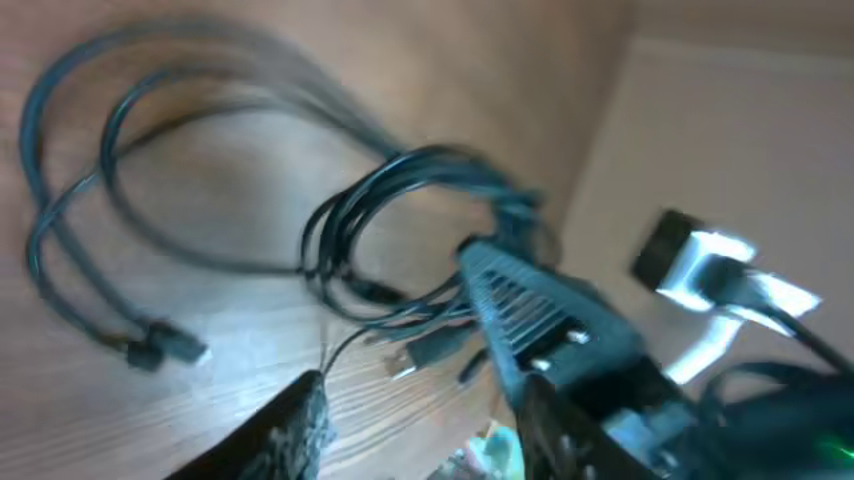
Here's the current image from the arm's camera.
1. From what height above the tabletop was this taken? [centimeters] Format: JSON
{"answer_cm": 18.8}
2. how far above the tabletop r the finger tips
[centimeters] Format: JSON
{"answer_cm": 15.4}
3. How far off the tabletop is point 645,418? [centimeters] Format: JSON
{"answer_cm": 20.3}
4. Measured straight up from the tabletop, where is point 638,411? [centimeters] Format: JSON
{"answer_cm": 20.0}
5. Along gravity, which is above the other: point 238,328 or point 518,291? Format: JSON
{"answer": "point 518,291"}
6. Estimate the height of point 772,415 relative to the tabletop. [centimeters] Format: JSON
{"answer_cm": 25.2}
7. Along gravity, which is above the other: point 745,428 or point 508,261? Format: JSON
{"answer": "point 745,428"}
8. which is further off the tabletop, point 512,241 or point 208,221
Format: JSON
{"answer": "point 512,241"}
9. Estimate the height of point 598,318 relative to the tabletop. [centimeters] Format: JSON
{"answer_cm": 17.2}
